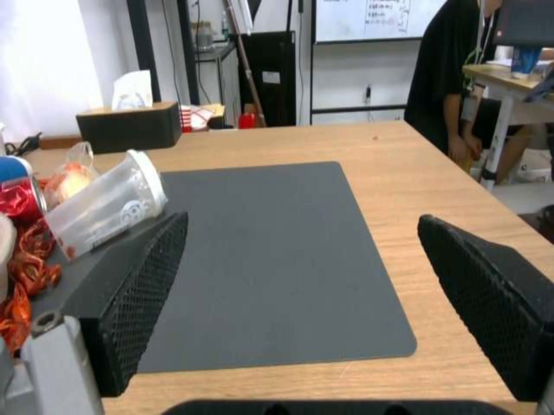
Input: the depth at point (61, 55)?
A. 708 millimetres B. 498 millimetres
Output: A. 708 millimetres
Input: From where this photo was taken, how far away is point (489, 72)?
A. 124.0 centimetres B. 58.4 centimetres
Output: A. 124.0 centimetres
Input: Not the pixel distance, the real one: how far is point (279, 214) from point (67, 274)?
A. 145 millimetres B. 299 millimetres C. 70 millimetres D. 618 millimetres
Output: B. 299 millimetres
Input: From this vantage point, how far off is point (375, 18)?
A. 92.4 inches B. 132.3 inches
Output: A. 92.4 inches
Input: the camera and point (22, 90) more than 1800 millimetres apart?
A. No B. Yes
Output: A. No
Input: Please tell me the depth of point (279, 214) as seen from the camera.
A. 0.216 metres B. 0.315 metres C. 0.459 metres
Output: C. 0.459 metres
